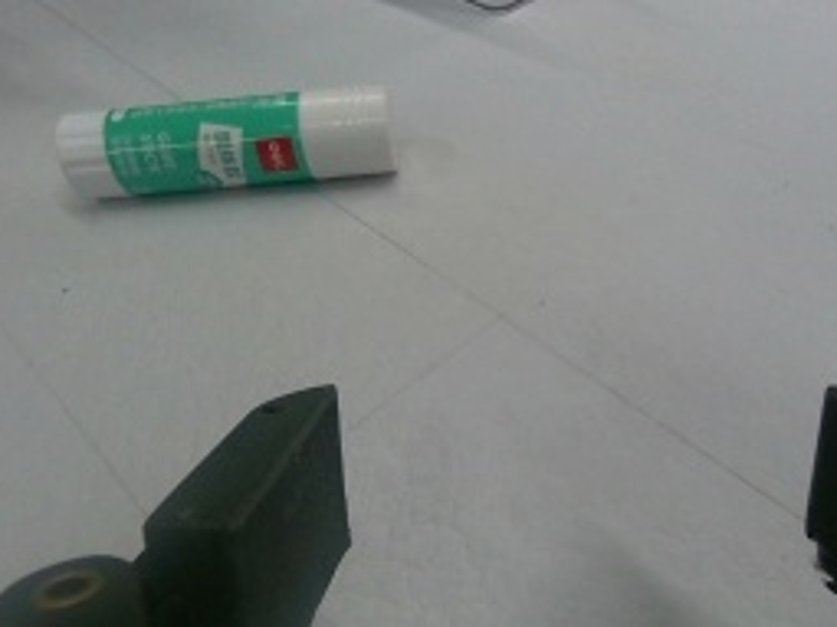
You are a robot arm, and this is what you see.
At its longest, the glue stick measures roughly 96 mm.
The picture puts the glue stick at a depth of 204 mm.
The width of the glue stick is 24 mm.
